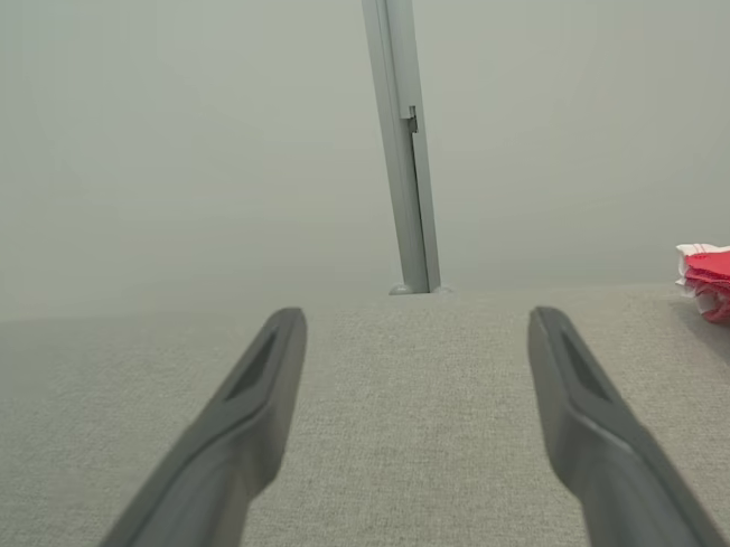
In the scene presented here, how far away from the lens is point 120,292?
0.973 m

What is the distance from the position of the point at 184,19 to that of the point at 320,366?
0.593 meters

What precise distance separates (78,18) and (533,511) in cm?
86.5

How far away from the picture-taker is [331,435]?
1.043 feet

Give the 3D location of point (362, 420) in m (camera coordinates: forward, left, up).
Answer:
(0.327, 0.001, -0.087)

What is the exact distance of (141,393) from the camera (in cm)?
40.0

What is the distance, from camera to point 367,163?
79.3cm

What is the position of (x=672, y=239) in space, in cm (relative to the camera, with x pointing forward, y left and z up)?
(71.4, -41.5, 4.5)

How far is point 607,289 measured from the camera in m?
0.464

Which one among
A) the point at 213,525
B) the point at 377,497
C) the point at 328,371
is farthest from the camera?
the point at 328,371

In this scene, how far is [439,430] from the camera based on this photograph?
1.009 ft

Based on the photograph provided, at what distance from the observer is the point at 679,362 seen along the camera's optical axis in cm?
33.3

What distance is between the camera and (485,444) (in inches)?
11.38

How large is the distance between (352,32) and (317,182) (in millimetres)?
212

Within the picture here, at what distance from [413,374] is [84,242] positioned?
0.770 metres

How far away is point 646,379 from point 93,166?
33.33 inches

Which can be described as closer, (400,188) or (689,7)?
(689,7)

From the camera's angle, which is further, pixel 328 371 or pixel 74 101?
pixel 74 101

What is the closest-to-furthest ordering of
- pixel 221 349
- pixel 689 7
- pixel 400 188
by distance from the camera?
pixel 221 349
pixel 689 7
pixel 400 188

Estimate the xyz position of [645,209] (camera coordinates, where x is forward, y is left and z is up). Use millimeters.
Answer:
(711, -376, 86)

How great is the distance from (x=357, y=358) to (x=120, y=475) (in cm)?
16.2

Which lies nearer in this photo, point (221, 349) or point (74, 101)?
point (221, 349)

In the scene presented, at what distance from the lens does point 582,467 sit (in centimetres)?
7.8
